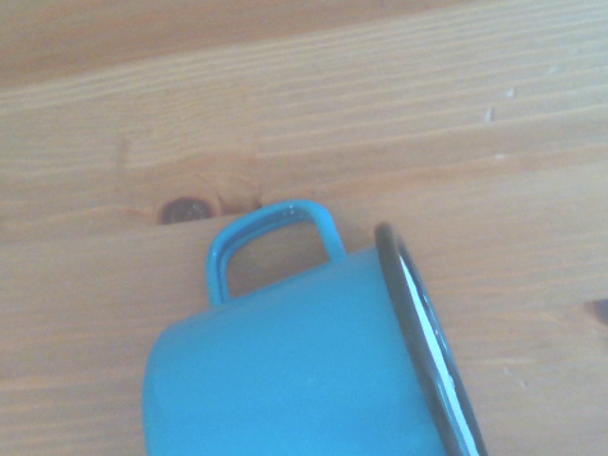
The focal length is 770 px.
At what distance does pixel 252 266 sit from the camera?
0.900 feet

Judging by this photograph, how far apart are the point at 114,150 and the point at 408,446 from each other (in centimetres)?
15.1

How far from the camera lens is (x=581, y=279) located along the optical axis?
264 mm

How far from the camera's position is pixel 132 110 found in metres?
0.272

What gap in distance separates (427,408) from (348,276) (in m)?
0.044

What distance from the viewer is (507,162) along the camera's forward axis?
0.263 meters

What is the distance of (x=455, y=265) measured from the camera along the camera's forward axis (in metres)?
0.267

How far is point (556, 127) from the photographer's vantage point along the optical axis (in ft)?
0.854

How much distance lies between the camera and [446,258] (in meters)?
0.267

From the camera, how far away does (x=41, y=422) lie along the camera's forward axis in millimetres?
284

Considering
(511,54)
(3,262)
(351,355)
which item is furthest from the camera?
(3,262)

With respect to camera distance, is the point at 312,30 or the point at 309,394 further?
the point at 312,30

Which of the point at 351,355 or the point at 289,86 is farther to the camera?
the point at 289,86

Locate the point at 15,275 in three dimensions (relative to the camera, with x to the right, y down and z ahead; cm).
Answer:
(-10.3, 1.7, 28.2)

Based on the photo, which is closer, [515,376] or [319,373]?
[319,373]

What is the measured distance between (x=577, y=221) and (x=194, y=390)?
14.2cm

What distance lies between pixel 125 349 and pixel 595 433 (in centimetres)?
16.7

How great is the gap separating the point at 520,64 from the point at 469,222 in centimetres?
5.6

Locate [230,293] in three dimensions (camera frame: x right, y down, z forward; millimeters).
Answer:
(-26, 23, 276)

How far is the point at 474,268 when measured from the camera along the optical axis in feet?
0.876

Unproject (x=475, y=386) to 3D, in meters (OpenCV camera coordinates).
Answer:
(0.060, 0.055, 0.270)

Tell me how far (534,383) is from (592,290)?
0.038 metres

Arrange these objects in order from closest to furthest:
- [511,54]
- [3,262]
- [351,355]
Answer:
[351,355]
[511,54]
[3,262]
